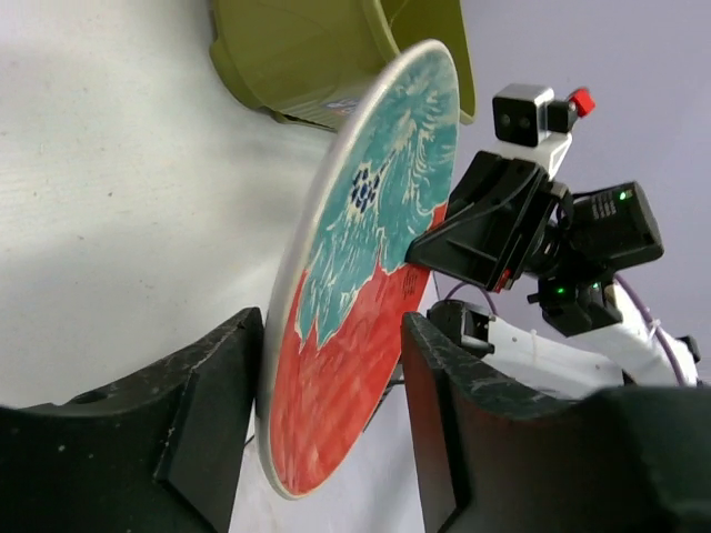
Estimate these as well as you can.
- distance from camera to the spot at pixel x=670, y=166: 66.1 cm
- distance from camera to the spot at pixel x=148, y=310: 30.5 cm
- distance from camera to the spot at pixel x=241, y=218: 40.5 cm
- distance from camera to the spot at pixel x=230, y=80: 40.1 cm
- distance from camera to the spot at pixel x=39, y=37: 26.2 cm
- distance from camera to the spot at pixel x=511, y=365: 55.1 cm
